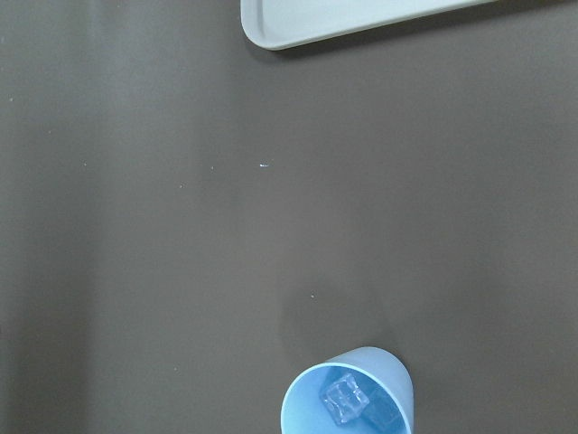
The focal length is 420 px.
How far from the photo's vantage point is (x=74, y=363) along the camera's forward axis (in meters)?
0.427

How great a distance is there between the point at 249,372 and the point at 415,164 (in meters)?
0.214

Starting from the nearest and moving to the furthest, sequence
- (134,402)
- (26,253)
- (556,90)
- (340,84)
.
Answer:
(556,90), (340,84), (134,402), (26,253)

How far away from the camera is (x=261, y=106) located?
0.354m

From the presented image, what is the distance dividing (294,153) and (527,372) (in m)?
0.225

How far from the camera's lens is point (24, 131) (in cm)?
47.4

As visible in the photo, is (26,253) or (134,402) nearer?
(134,402)

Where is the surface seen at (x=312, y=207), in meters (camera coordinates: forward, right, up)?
(0.332, 0.017, 0.006)

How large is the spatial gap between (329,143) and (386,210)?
0.070 m

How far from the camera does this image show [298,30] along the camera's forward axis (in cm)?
34.2

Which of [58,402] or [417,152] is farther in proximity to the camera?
[58,402]

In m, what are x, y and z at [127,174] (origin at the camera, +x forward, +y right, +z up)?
(0.410, -0.159, 0.040)

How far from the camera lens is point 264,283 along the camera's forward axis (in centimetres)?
34.6

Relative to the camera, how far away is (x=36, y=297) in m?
0.454

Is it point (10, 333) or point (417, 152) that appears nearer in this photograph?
point (417, 152)

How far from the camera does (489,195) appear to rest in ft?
0.927

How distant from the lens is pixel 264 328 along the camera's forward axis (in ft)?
1.130

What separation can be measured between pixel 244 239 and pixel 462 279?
174 millimetres

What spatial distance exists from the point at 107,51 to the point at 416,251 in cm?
36.2

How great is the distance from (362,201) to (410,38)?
0.125 m

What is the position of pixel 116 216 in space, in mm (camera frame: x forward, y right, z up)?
(413, -172, -1)

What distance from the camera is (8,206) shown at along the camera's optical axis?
1.573ft

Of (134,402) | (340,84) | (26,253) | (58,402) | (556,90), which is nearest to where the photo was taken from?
(556,90)
